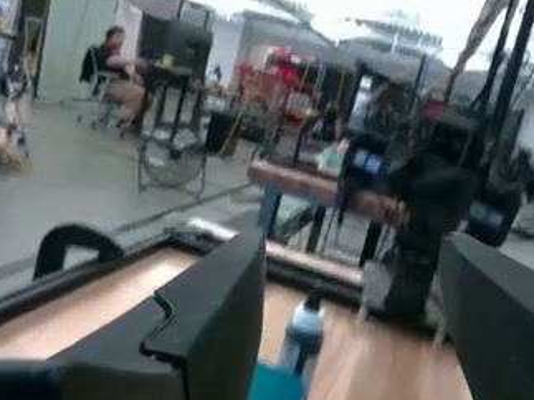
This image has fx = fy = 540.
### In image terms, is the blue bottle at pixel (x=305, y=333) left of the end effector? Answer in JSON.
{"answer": true}

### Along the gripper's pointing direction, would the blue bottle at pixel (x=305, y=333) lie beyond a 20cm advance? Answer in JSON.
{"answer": true}

